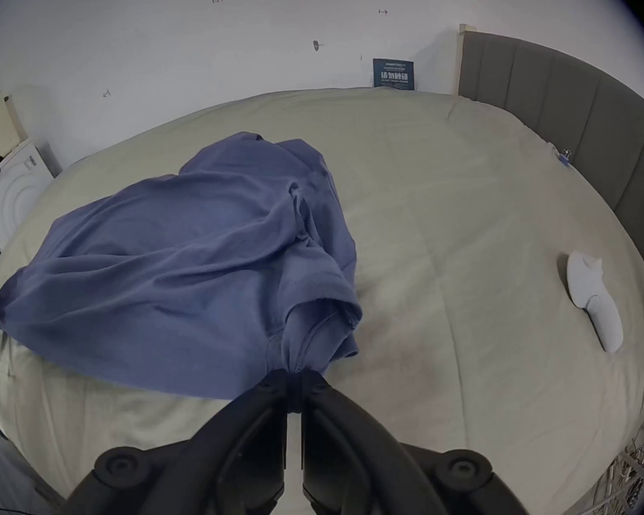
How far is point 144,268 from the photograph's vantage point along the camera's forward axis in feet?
0.623

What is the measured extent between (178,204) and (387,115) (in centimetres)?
45.9

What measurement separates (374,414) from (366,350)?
47 millimetres

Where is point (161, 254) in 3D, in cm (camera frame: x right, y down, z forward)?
(-15.5, -0.4, 19.5)

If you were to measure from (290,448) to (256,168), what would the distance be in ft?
0.938

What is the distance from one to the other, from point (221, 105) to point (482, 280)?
946 mm

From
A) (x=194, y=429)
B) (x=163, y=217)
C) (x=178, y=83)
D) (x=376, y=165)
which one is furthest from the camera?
(x=178, y=83)

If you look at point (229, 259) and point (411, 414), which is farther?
point (229, 259)

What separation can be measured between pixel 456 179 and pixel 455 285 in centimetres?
17.7

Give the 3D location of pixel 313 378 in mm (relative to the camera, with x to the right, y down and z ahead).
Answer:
(-3, 53, 96)

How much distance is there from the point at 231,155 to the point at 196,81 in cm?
82.8

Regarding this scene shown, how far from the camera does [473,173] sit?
11.52 inches

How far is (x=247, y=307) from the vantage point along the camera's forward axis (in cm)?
16.2

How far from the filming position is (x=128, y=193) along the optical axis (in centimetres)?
27.9

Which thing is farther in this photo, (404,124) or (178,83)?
(178,83)

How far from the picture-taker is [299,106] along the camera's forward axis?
1.785 ft

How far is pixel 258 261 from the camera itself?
18.6 cm

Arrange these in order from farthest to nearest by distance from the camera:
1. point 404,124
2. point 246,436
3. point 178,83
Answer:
point 178,83 → point 404,124 → point 246,436

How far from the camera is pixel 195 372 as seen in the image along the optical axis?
0.463 ft

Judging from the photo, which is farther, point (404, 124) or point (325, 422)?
point (404, 124)

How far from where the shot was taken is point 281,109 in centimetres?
54.1

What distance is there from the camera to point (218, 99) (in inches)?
30.91

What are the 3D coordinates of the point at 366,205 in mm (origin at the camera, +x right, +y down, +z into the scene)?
(50, -58, 257)
